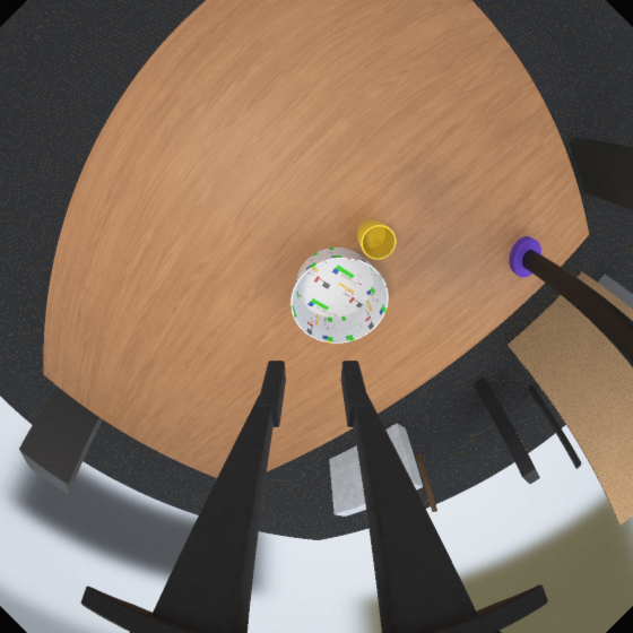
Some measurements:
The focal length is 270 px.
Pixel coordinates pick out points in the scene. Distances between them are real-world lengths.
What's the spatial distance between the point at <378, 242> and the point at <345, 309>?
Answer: 14 cm
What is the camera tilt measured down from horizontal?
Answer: 57°
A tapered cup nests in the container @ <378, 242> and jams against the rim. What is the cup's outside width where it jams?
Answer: 5 cm
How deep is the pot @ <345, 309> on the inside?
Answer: 7 cm
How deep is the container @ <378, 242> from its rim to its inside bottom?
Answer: 4 cm
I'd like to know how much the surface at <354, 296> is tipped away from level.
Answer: 0°
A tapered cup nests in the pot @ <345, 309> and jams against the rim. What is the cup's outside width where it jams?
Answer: 15 cm
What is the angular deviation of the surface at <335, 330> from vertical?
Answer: 6°
